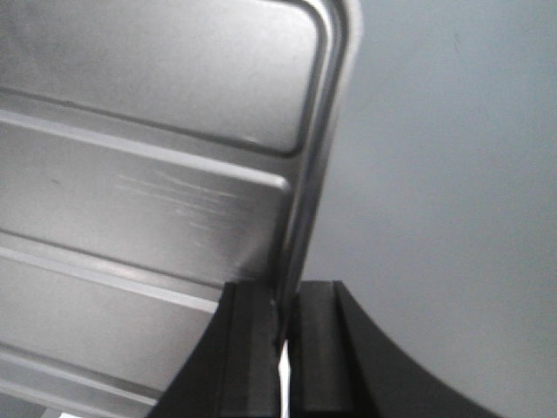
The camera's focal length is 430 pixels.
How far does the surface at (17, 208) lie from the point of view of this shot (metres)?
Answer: The depth is 0.119 metres.
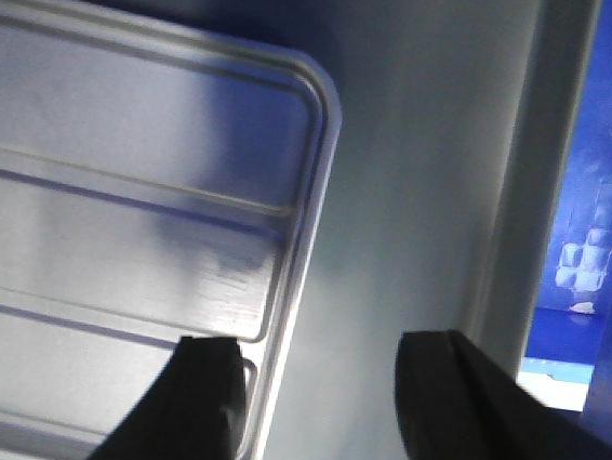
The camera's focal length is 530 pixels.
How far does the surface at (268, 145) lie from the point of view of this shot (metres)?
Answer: The depth is 0.162 metres.
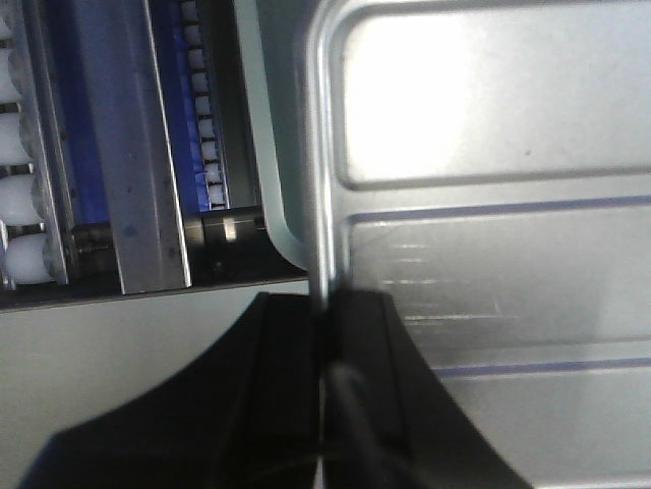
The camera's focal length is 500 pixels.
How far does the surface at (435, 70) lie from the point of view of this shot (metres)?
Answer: The depth is 0.114 metres.
